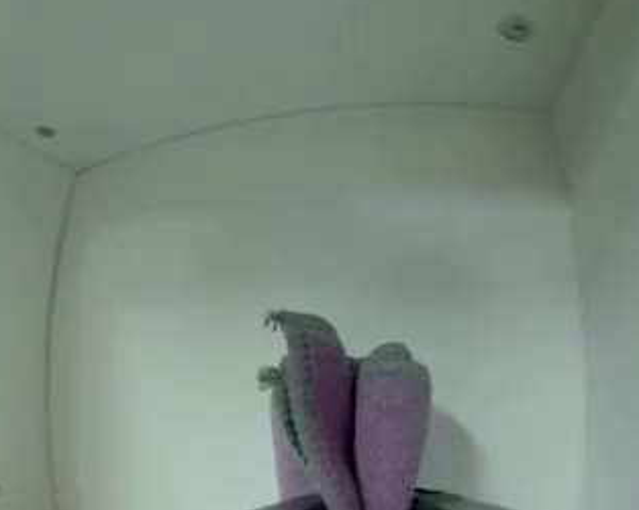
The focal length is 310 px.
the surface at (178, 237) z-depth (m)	0.206
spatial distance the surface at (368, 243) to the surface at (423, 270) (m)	0.033
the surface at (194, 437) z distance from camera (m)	0.161
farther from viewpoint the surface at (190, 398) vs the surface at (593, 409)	surface at (190, 398)
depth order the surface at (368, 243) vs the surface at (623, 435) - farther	surface at (368, 243)
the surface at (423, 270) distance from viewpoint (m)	0.156
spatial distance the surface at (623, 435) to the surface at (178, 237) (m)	0.268
